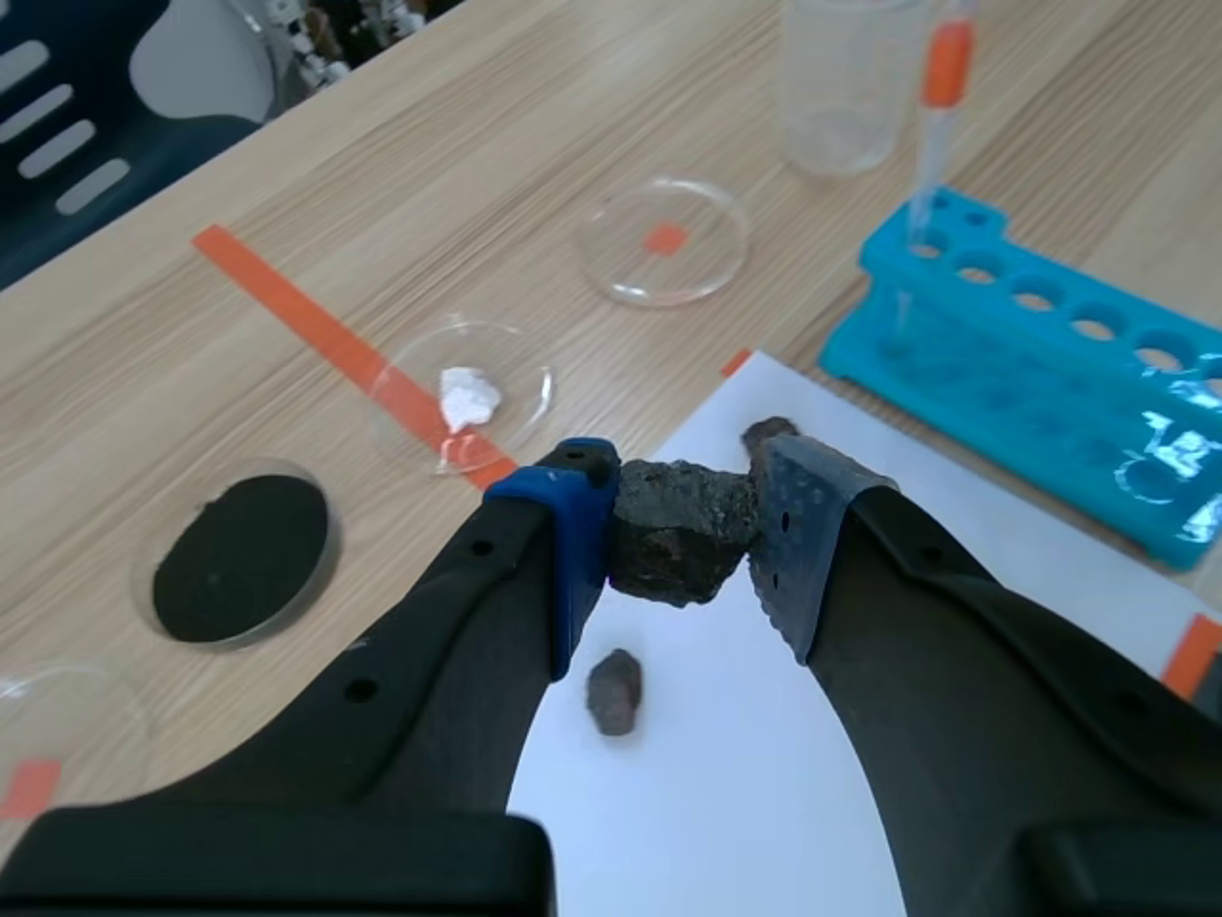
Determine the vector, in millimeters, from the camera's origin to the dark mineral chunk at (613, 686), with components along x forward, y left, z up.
[257, 1, -74]

